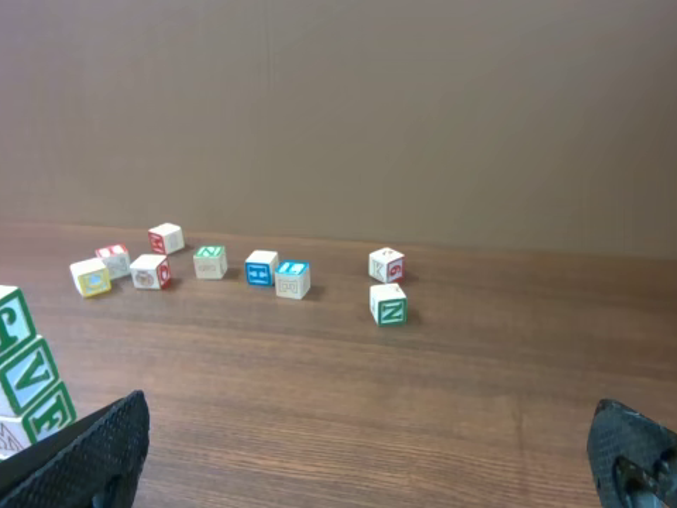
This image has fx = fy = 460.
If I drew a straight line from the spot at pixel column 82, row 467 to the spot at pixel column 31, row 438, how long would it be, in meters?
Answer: 0.212 meters.
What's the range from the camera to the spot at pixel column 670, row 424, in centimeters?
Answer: 32.5 centimeters.
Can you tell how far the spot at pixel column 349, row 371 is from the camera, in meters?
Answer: 0.392 meters.
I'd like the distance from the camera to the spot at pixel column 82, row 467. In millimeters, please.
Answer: 77 millimeters.
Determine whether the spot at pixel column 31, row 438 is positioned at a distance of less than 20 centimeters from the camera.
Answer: No.
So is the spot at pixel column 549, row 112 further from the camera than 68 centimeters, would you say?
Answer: No.
